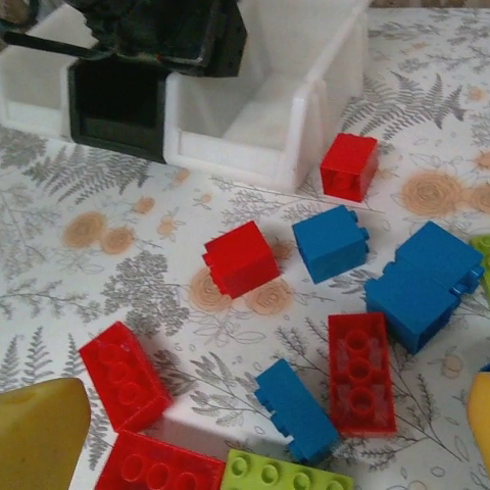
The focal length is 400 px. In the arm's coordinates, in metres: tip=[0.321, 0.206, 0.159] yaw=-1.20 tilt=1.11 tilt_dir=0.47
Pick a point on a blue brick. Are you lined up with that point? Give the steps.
Blue brick: at (298, 418)
Where the gripper would land if it went straight down: (331, 473)
Gap right in the image ~ -0.013 m
Gap up in the image ~ 0.024 m
Image right, in the arm's axes = (cos(yaw), sin(yaw)) = (cos(-1.20), sin(-1.20)) = (0.362, -0.932)
Image up, in the arm's axes = (-sin(yaw), cos(yaw)) = (0.932, 0.362)
Move = gap right * image right + gap up * image up = -0.013 * (0.362, -0.932) + 0.024 * (0.932, 0.362) = (0.018, 0.021) m
Target = tip + move = (0.321, 0.206) + (0.018, 0.021) = (0.339, 0.227) m
Distance to move = sqrt(0.018**2 + 0.021**2) = 0.028 m
Lined up (within 0.02 m)? 0.028 >= 0.02, so no
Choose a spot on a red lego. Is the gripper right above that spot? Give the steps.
Red lego: at (133, 393)
Where the gripper would land if it went straight down: (331, 473)
Gap right in the image ~ -0.114 m
Gap up in the image ~ 0.047 m
Image right, in the arm's axes = (cos(yaw), sin(yaw)) = (cos(-1.20), sin(-1.20)) = (0.362, -0.932)
Image up, in the arm's axes = (-sin(yaw), cos(yaw)) = (0.932, 0.362)
Move = gap right * image right + gap up * image up = -0.114 * (0.362, -0.932) + 0.047 * (0.932, 0.362) = (0.003, 0.123) m
Target = tip + move = (0.321, 0.206) + (0.003, 0.123) = (0.324, 0.329) m
Distance to move = sqrt(0.003**2 + 0.123**2) = 0.123 m
Lined up (within 0.02 m)? 0.123 >= 0.02, so no
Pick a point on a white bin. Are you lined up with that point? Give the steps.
White bin: at (257, 128)
Where the gripper would land if it went straight down: (331, 473)
Gap right in the image ~ -0.041 m
Gap up in the image ~ 0.292 m
Image right, in the arm's axes = (cos(yaw), sin(yaw)) = (cos(-1.20), sin(-1.20)) = (0.362, -0.932)
Image up, in the arm's axes = (-sin(yaw), cos(yaw)) = (0.932, 0.362)
Move = gap right * image right + gap up * image up = -0.041 * (0.362, -0.932) + 0.292 * (0.932, 0.362) = (0.257, 0.144) m
Target = tip + move = (0.321, 0.206) + (0.257, 0.144) = (0.578, 0.350) m
Distance to move = sqrt(0.257**2 + 0.144**2) = 0.295 m
Lined up (within 0.02 m)? 0.295 >= 0.02, so no
